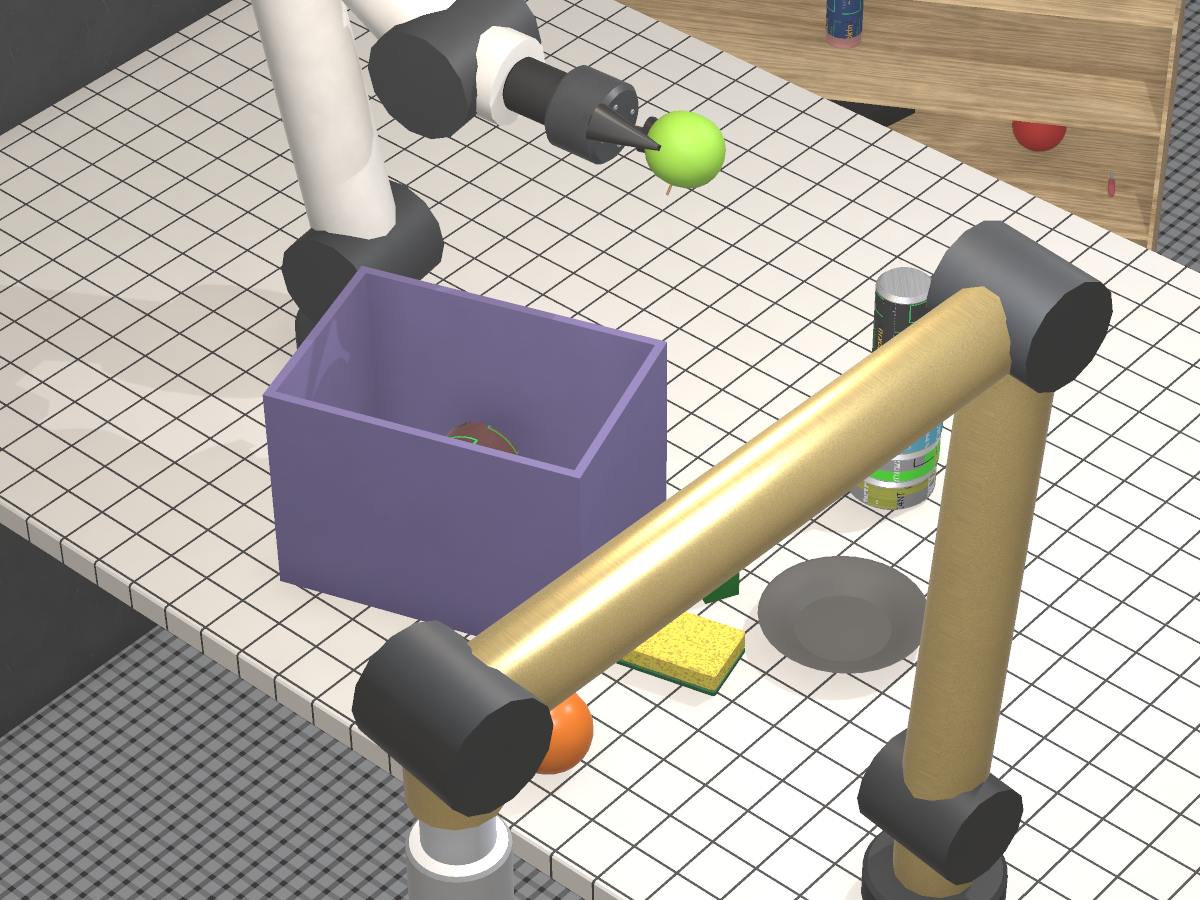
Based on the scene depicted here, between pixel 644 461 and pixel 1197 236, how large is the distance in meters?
2.00

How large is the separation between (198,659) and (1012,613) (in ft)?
5.93

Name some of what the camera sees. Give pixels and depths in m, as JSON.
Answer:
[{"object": "sponge", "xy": [690, 653], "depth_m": 3.014}]

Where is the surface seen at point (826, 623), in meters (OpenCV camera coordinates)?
(0.203, 0.156, 3.074)

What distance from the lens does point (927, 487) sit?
3193 mm

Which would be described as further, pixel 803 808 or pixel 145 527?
pixel 145 527

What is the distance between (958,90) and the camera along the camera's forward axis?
4.08m

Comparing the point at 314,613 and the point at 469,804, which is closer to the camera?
the point at 469,804

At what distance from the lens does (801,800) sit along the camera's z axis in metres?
2.91

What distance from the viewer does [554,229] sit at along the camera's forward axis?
11.601 feet

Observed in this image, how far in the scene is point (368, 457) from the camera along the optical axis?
2.98 m

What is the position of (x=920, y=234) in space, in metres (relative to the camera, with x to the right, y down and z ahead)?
(0.329, -0.221, 3.523)

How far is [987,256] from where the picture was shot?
8.020 ft

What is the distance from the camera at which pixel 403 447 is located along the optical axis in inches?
116.52

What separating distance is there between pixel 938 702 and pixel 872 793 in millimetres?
130

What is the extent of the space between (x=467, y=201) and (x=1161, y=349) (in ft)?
2.42

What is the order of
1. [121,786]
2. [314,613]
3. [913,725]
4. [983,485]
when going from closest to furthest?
[983,485], [913,725], [314,613], [121,786]

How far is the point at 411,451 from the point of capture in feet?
9.71
